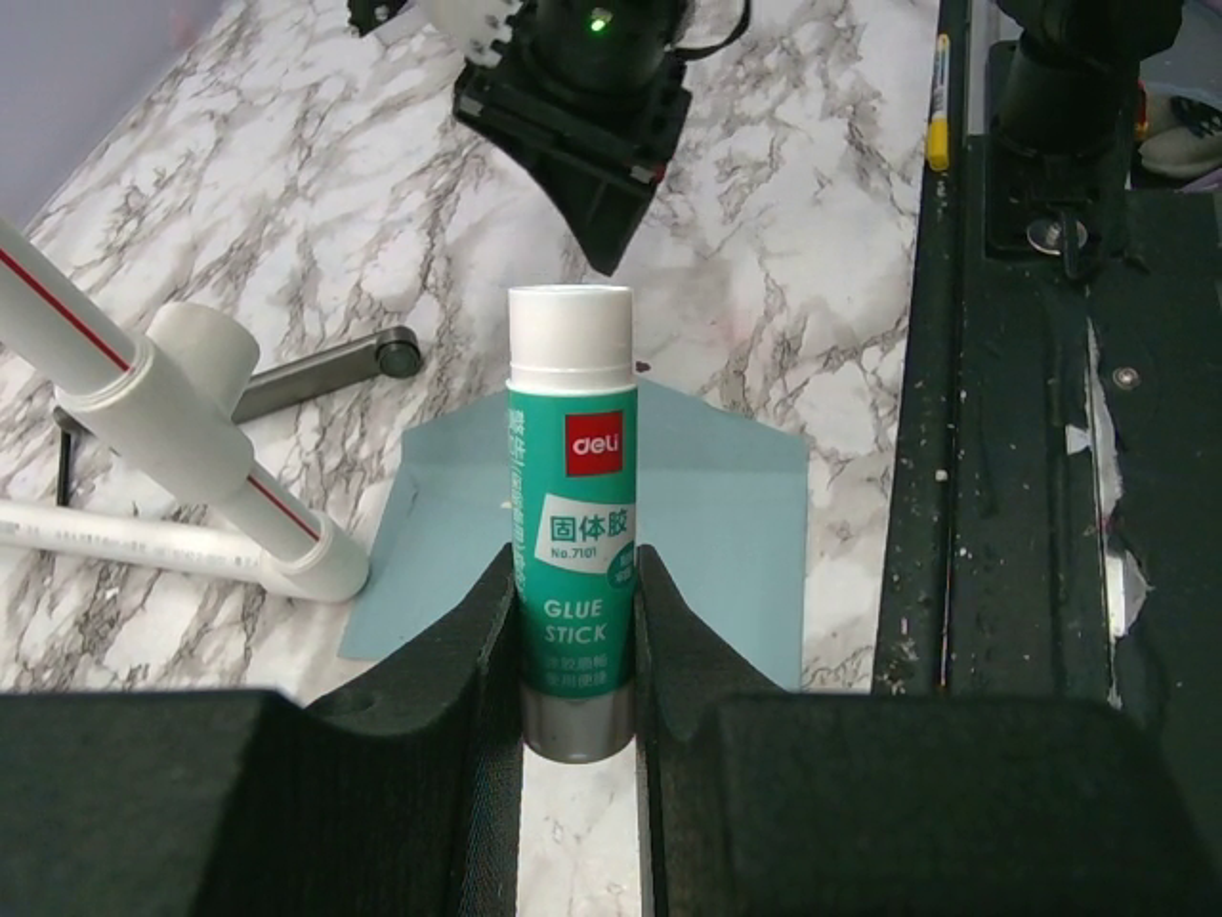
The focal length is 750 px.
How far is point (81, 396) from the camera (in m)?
0.231
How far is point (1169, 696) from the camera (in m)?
0.289
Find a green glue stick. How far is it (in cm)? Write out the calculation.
Pixel: (571, 478)
Endpoints: (512, 524), (636, 524)
Span in the image = 636 - 512 = 124 px
Actual span ≈ 1.8 cm
Depth = focal length * actual span / span in the image = 750 * 1.8 / 124 = 10.9 cm
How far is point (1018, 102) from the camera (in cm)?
42.3
